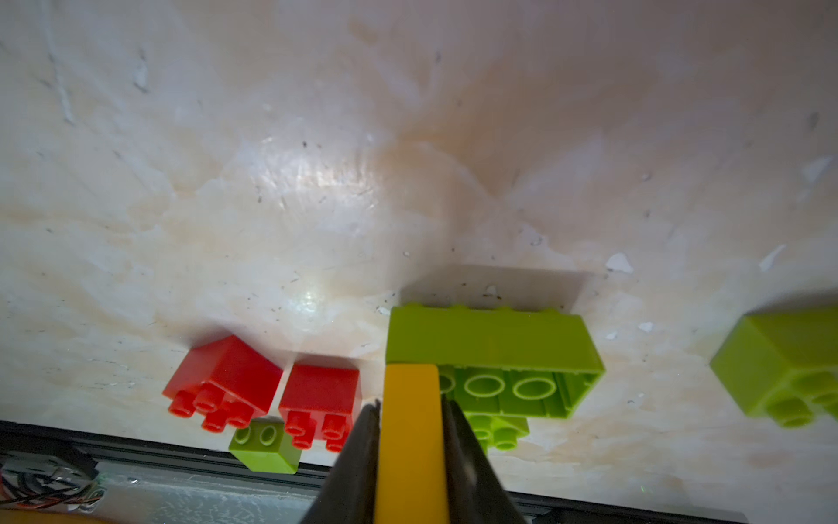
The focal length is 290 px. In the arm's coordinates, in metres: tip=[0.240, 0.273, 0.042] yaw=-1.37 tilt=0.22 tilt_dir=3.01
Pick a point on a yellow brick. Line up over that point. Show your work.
Yellow brick: at (410, 458)
Spot straight below the gripper: (416, 337)
Error right in the picture ≈ 0.001 m
Error up in the picture ≈ 0.021 m (as if seen from straight overhead; perspective puts the point's pixel below the landing spot)
Picture right, in the arm's axes = (cos(yaw), sin(yaw)) = (cos(-1.37), sin(-1.37)) = (0.199, -0.980)
Picture up, in the arm's axes = (-sin(yaw), cos(yaw)) = (0.980, 0.199)
Move = error right × picture right + error up × picture up = 0.001 × (0.199, -0.980) + 0.021 × (0.980, 0.199) = (0.021, 0.003) m
Goal = tip + move = (0.240, 0.273) + (0.021, 0.003) = (0.261, 0.276) m
Length of the move = √(0.021² + 0.003²) = 0.021 m
Lined up to begin with (within 0.02 m)? 0.021 ≥ 0.02, so no
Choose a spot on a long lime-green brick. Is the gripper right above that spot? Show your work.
Long lime-green brick: at (489, 340)
Spot straight below the gripper: (416, 337)
Error right in the picture ≈ 0.024 m
Error up in the picture ≈ 0.023 m
Picture right, in the arm's axes = (cos(yaw), sin(yaw)) = (cos(-1.37), sin(-1.37)) = (0.199, -0.980)
Picture up, in the arm's axes = (-sin(yaw), cos(yaw)) = (0.980, 0.199)
Move = error right × picture right + error up × picture up = 0.024 × (0.199, -0.980) + 0.023 × (0.980, 0.199) = (0.027, -0.019) m
Goal = tip + move = (0.240, 0.273) + (0.027, -0.019) = (0.267, 0.254) m
Length of the move = √(0.027² + (-0.019)²) = 0.033 m
Lined up (within 0.02 m)? 0.033 ≥ 0.02, so no
